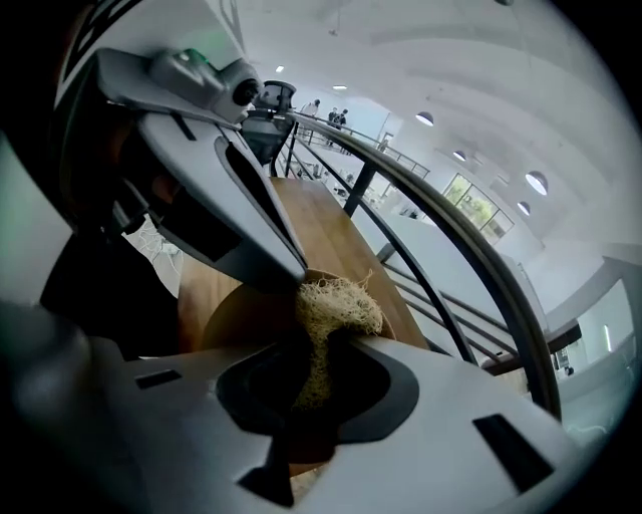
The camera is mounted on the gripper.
Of the spot at [366, 309] and the spot at [319, 250], the one nearer the lens is the spot at [366, 309].
Of the spot at [349, 213] and the spot at [286, 223], the lower depth value goes to the spot at [286, 223].
Judging by eye, the spot at [454, 267] is 1370 mm from the camera.
Between the spot at [378, 354] and the spot at [298, 179], the one that lies farther from the camera is the spot at [298, 179].
A straight line from the spot at [366, 309] to the spot at [454, 267] would be 1978 mm long.
distance from the spot at [378, 354] to the spot at [286, 223] is roughly 92 mm
